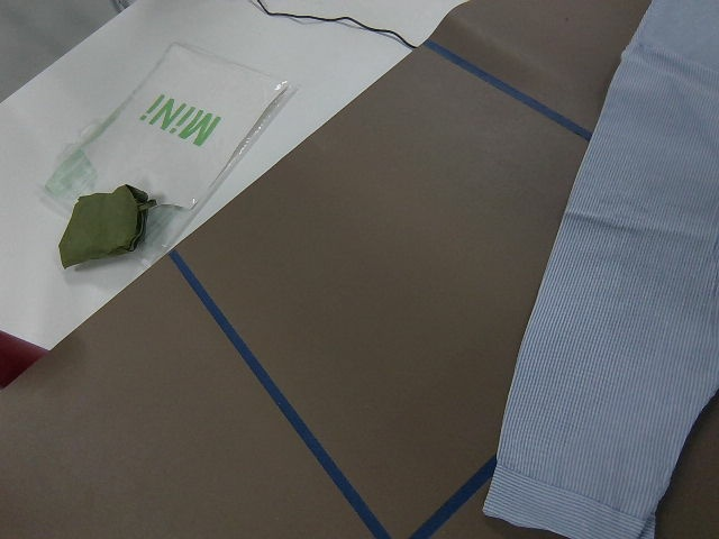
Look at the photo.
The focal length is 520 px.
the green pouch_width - 0.124 meters.
